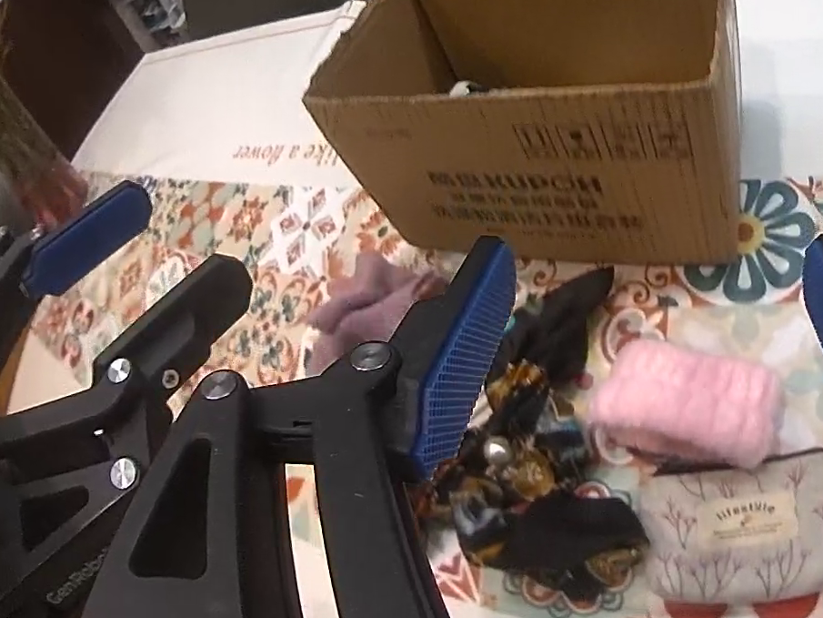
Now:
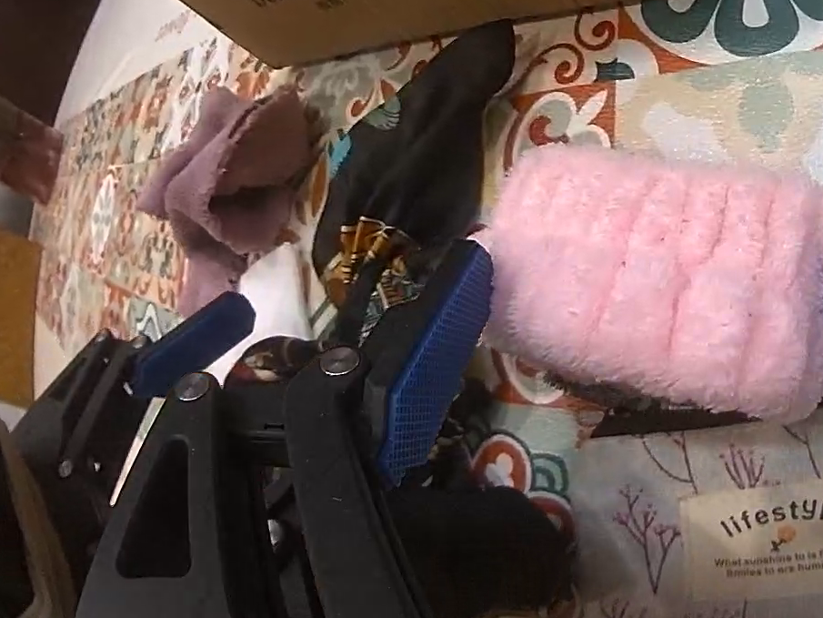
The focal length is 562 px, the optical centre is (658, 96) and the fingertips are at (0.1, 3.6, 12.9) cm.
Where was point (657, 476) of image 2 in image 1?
[685, 494]
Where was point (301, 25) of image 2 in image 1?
[460, 233]
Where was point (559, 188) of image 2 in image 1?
[657, 360]
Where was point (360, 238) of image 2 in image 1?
[520, 372]
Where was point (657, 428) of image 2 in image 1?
[686, 472]
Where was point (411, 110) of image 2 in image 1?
[553, 308]
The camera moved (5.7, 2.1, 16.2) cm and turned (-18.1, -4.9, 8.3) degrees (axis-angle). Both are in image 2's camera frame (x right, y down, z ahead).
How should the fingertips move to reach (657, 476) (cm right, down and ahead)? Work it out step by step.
Match in image 1: (685, 494)
Lens distortion: too large to triangulate
Depth ~ 11.1 cm
Right of the camera ~ 0.0 cm
Down from the camera ~ 9.0 cm
Offset = (right, down, depth) - fingertips = (0.0, 9.0, 11.1) - (0.1, 3.6, 12.9) = (-0.1, 5.4, -1.8) cm
Between the fingers? no
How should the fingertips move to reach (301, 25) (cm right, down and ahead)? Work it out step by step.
Match in image 1: (460, 233)
Lens distortion: too large to triangulate
Depth ~ 19.6 cm
Right of the camera ~ -14.7 cm
Down from the camera ~ -2.9 cm
Offset = (right, down, depth) - fingertips = (-14.7, -2.9, 19.6) - (0.1, 3.6, 12.9) = (-14.8, -6.5, 6.7) cm
Between the fingers? no
